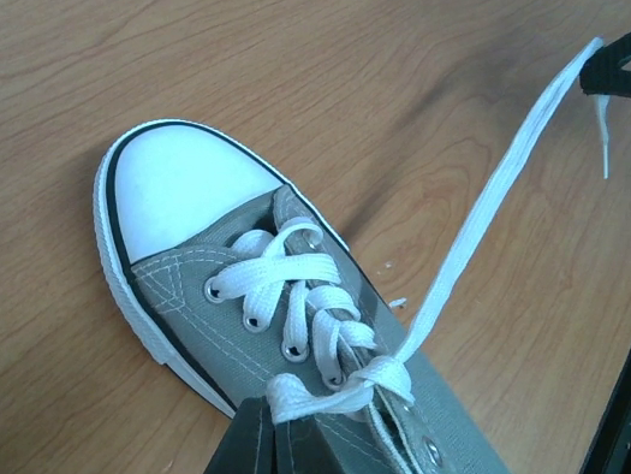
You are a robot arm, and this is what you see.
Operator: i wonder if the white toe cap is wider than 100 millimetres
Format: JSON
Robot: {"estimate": false}
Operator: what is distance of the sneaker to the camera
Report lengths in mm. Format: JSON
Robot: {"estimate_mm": 154}
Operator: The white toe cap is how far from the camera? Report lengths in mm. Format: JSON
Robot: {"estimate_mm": 174}
